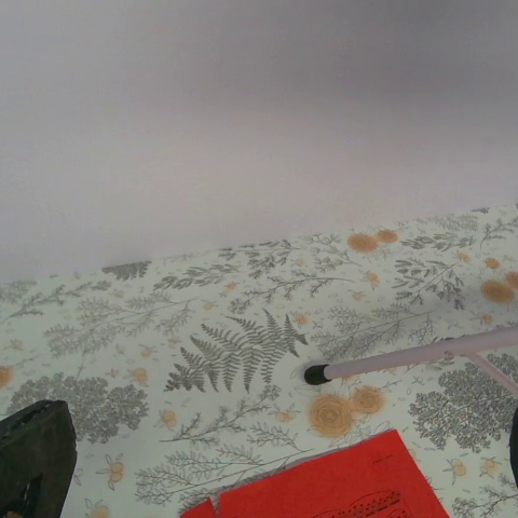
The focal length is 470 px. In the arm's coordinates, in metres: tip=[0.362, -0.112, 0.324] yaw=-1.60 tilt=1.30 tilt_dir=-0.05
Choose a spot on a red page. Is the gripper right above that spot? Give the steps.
Red page: pixel (364, 482)
Where the gripper would land: below the image
Offset right in the image ≈ 0.077 m
Offset up in the image ≈ 0.128 m
Image right, in the arm's axes = (cos(yaw), sin(yaw)) = (cos(-1.60), sin(-1.60)) = (-0.029, -1.000)
Image up, in the arm's axes = (-sin(yaw), cos(yaw)) = (1.000, -0.029)
Move = offset right × image right + offset up × image up = 0.077 × (-0.029, -1.000) + 0.128 × (1.000, -0.029) = (0.126, -0.081) m
Goal = tip + move = (0.362, -0.112) + (0.126, -0.081) = (0.488, -0.193) m
Distance to move = √(0.126² + (-0.081)²) = 0.150 m
Lined up (within 0.02 m)? 0.150 ≥ 0.02, so no
